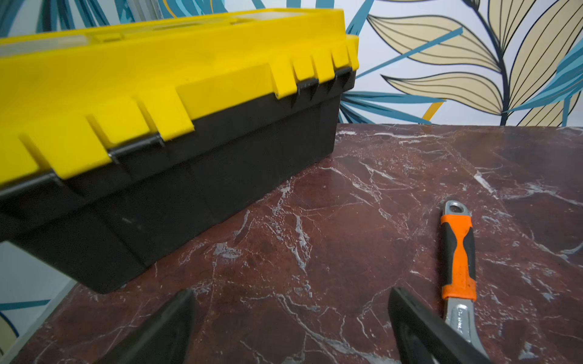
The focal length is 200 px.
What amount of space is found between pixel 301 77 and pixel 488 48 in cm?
37.6

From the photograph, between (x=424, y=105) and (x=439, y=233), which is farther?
(x=424, y=105)

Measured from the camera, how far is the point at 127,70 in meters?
0.125

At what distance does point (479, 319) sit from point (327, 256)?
13.1cm

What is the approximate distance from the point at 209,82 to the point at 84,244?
0.151m

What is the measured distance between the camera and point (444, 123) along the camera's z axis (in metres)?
0.424

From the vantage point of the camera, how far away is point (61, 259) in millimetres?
151

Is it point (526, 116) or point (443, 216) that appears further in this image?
point (526, 116)

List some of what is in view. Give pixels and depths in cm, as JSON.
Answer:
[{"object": "yellow-lidded toolbox", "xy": [157, 94], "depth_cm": 13.3}]

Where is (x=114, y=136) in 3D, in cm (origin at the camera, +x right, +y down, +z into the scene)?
(-10.7, -2.5, 12.3)

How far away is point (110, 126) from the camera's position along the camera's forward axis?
0.400ft

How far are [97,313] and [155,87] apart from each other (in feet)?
0.648

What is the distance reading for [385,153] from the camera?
34.2cm

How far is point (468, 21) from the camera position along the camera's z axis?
327 millimetres

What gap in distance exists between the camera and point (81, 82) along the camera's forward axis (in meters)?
0.114

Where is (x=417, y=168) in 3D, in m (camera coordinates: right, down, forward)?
(0.193, -0.019, 0.311)

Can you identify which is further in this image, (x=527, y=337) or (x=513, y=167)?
(x=513, y=167)

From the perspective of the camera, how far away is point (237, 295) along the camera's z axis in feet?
0.625
